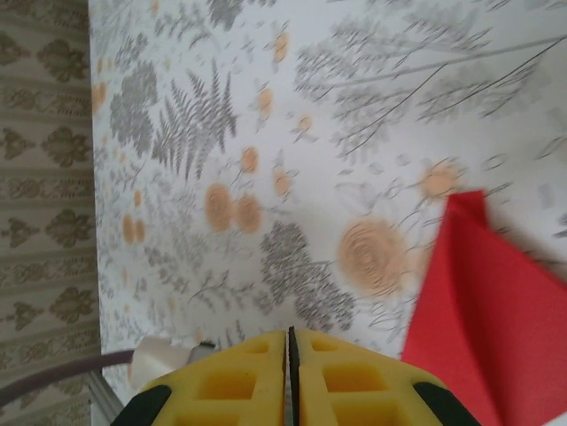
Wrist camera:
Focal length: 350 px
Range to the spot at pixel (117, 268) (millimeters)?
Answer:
489 millimeters.
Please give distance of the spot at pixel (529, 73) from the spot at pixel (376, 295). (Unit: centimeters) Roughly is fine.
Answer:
About 12 centimeters.
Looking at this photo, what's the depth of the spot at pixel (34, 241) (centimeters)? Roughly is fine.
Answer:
58 centimeters from the camera.
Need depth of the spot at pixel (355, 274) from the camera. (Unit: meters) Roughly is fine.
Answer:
Looks like 0.19 meters.
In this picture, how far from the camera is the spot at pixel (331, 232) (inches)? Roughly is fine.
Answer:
Looks like 8 inches.
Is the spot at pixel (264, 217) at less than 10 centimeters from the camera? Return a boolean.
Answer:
False
